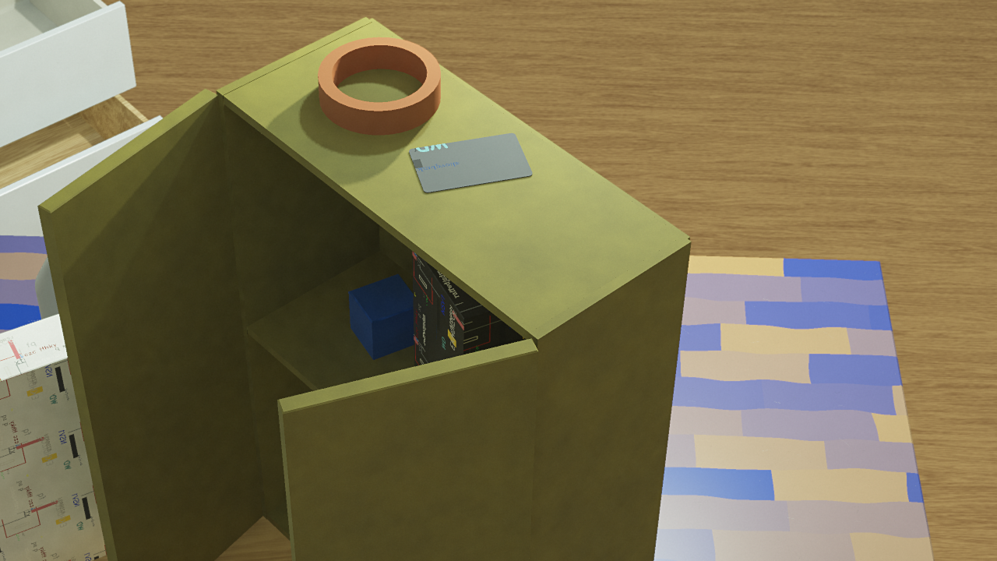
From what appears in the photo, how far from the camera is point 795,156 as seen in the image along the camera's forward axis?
3615mm

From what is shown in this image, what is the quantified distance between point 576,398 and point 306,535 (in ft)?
0.728

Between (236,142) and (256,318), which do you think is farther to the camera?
(256,318)

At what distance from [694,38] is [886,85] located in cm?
40.6

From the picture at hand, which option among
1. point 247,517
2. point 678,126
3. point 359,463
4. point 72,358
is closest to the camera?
point 359,463

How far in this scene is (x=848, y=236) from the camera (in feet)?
11.308

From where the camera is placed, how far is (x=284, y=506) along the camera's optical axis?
73.42 inches

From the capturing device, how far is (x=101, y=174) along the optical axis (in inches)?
56.26

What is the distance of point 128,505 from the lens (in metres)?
1.654

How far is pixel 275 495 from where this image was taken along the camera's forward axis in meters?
1.852

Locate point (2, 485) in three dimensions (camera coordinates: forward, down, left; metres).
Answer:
(1.698, 0.186, 0.450)

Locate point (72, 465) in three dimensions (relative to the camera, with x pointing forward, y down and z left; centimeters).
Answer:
(172.6, 17.1, 39.3)

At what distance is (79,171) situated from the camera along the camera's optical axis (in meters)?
2.598

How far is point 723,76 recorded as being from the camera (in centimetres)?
379.8

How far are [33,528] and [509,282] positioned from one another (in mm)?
642

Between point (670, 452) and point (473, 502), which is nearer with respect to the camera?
point (473, 502)

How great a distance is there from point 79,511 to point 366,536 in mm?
502
